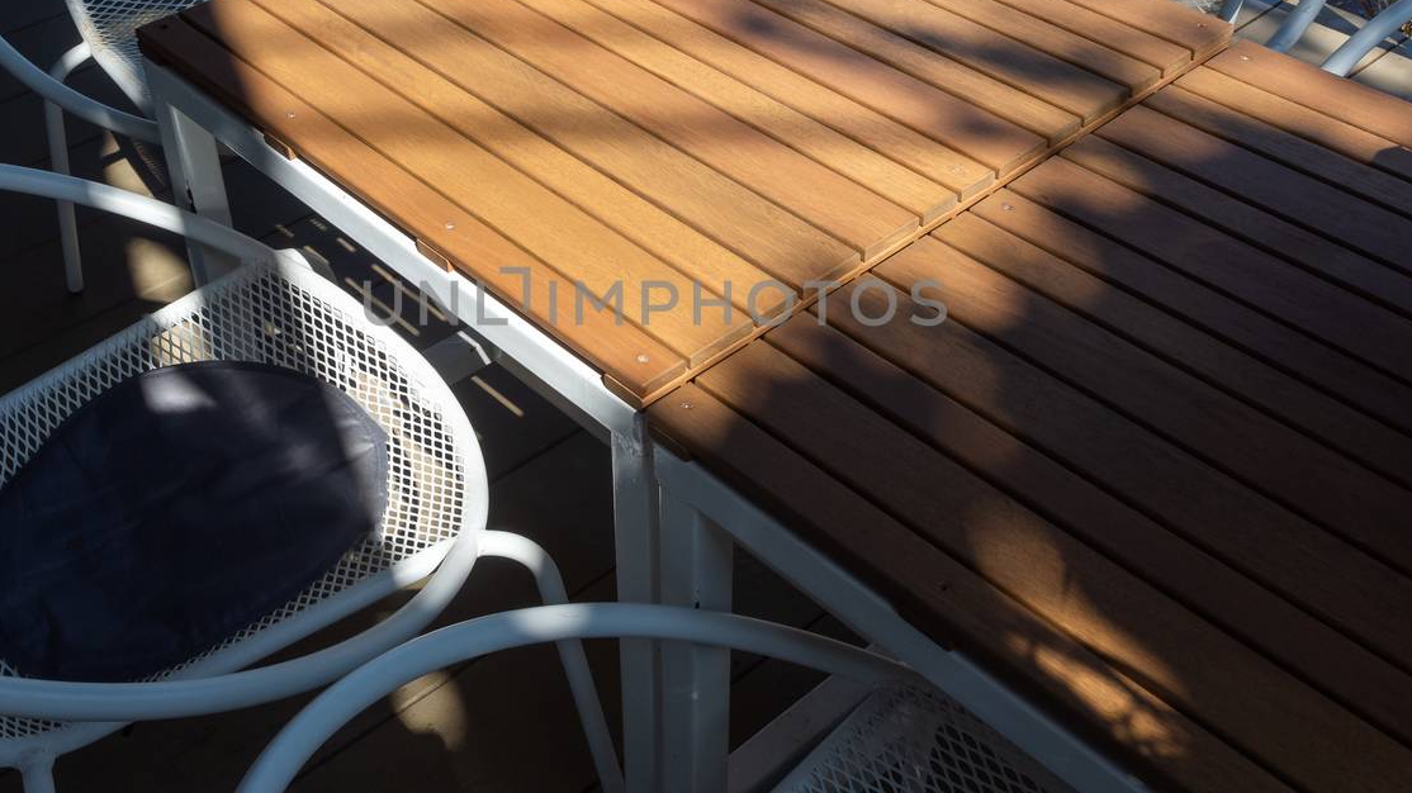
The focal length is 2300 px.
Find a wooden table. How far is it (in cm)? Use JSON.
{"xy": [653, 129], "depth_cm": 201.5}
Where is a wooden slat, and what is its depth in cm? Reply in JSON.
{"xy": [1315, 384], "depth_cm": 173.0}
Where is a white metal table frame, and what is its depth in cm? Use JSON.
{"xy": [565, 388], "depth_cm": 182.5}
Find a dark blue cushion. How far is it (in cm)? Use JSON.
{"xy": [173, 518], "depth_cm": 197.8}
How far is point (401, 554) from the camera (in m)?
1.974
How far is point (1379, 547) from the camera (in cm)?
160.5
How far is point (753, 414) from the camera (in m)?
1.732
